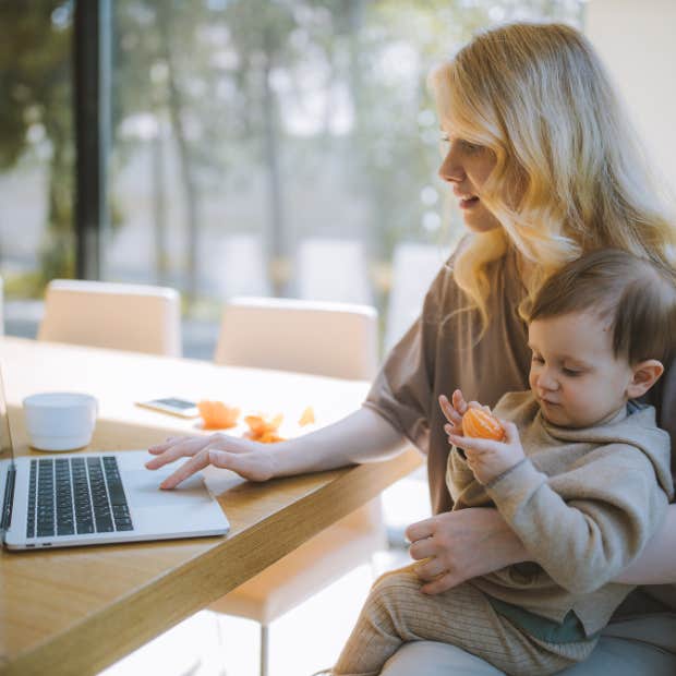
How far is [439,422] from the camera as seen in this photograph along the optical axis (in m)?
1.49

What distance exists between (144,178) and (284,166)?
0.78m

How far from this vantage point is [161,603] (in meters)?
0.92

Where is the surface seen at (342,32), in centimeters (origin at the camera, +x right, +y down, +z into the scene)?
(2, -126, 335)

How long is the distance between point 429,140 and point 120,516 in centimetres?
251

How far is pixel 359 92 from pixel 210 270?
1.06 meters

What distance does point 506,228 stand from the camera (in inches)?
51.4

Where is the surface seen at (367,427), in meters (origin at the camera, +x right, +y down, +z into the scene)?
(0.05, 0.16, 1.45)

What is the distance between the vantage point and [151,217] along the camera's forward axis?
12.8 ft

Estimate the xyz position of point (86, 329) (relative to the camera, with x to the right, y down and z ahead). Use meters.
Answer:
(-0.83, -0.03, 2.68)

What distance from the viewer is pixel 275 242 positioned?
3617mm

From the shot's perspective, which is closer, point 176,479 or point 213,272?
point 176,479

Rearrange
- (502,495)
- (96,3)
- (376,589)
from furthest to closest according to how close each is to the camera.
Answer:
(96,3) → (376,589) → (502,495)

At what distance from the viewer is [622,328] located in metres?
1.10

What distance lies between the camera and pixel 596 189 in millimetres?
1293

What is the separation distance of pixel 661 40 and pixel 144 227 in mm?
2448

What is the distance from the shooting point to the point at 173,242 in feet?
12.6

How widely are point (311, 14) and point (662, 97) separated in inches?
61.9

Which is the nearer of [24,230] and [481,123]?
[481,123]

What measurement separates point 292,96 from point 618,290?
8.62ft

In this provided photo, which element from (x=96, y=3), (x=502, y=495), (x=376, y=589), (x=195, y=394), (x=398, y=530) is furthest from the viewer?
(x=96, y=3)

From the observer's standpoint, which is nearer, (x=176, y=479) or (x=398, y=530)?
(x=176, y=479)

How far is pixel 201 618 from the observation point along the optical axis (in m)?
2.50
